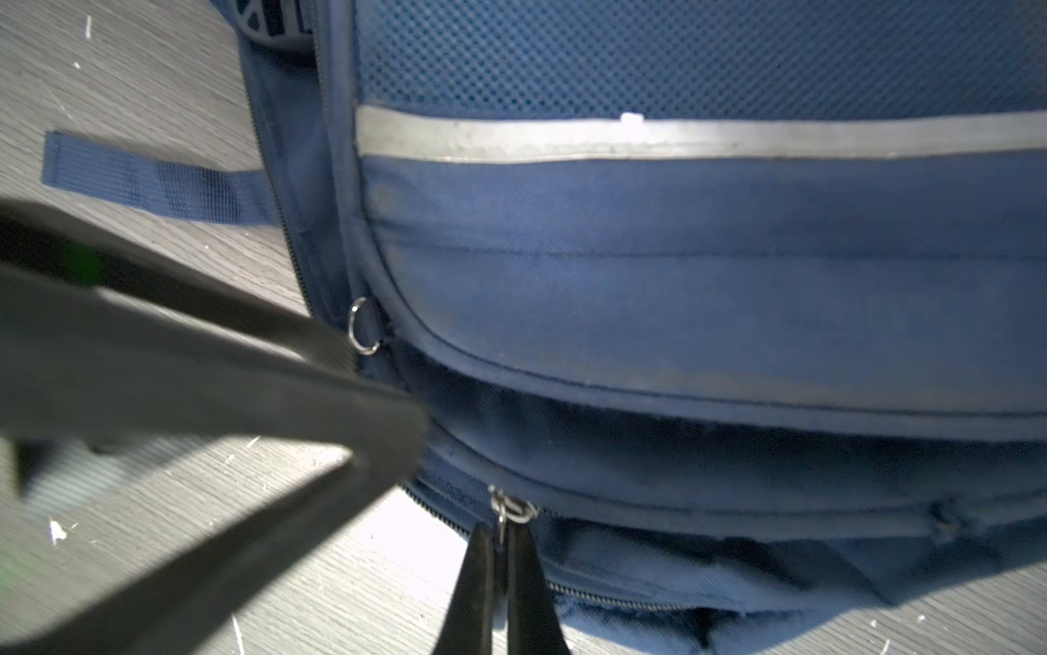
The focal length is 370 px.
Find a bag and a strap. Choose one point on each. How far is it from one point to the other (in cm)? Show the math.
Bag: at (674, 235), depth: about 8.5 cm
Strap: at (183, 192), depth: about 18.1 cm
Difference in the image plane: about 20.2 cm
Depth difference = 18.1 - 8.5 = 9.6 cm
Straight-line distance = sqrt(difference in the image plane^2 + depth difference^2) = sqrt(20.2^2 + 9.6^2) = 22.4 cm
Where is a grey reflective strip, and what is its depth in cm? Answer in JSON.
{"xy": [390, 132], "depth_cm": 8.5}
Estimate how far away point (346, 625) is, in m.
0.19
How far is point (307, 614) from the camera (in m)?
0.20
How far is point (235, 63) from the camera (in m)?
0.18
